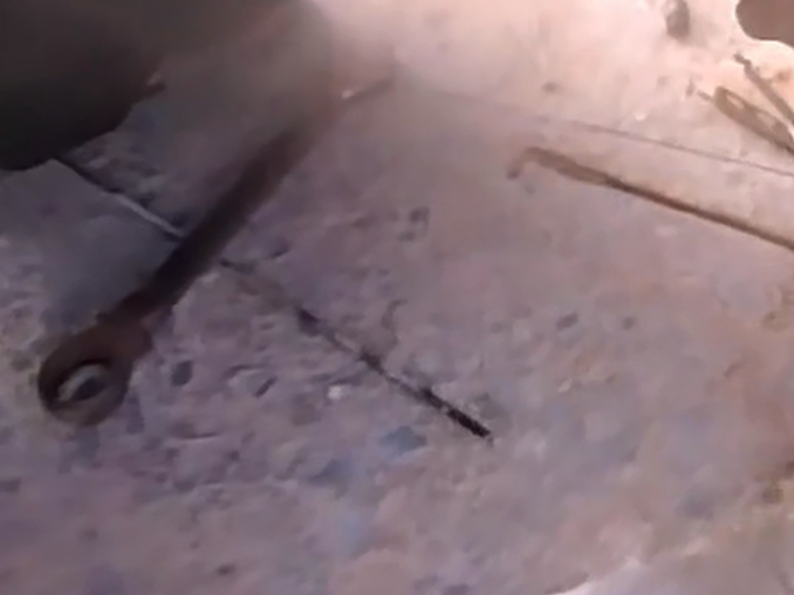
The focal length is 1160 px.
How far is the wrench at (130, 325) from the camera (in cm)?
64.1
